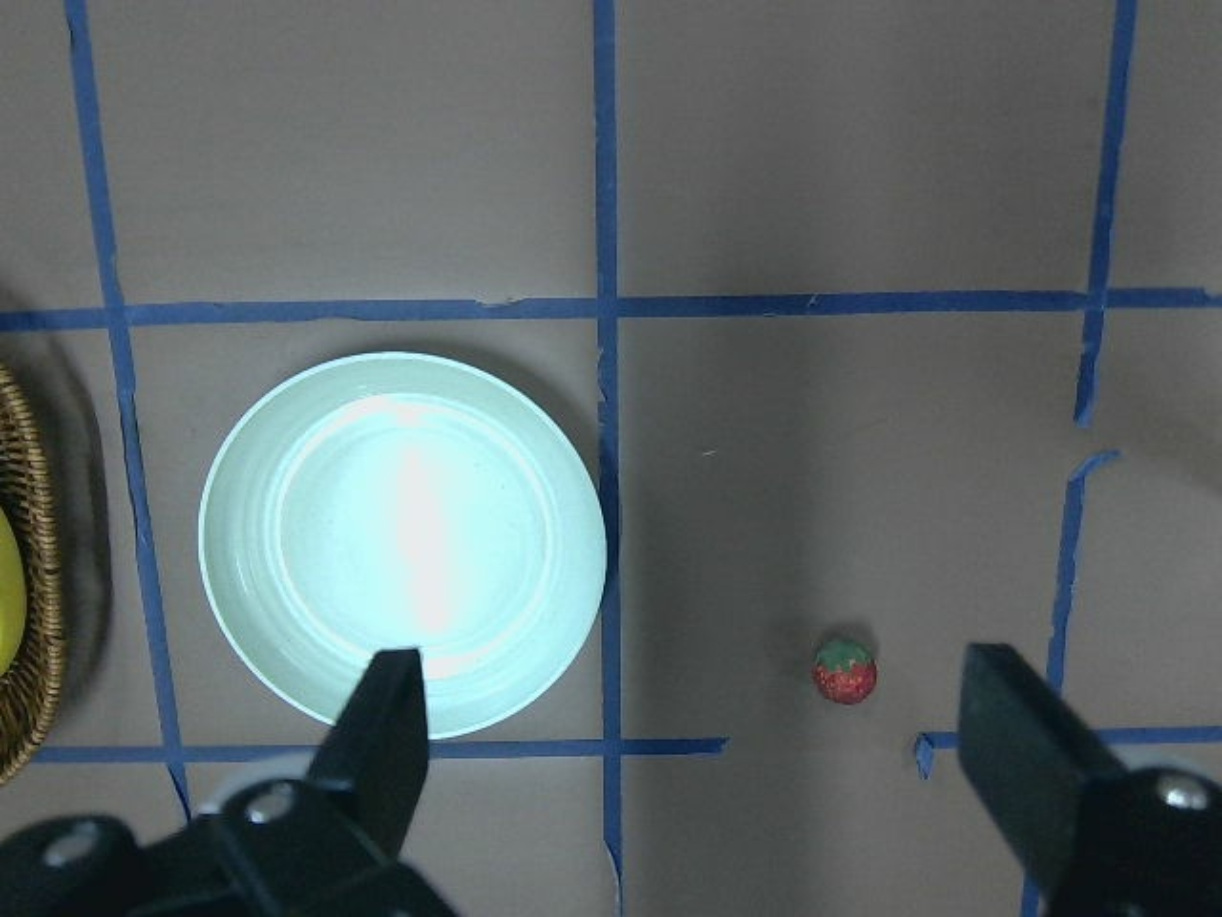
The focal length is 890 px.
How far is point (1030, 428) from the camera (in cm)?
44.9
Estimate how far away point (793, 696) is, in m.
0.479
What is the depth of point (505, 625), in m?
0.460
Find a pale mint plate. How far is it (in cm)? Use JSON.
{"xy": [396, 501], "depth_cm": 44.8}
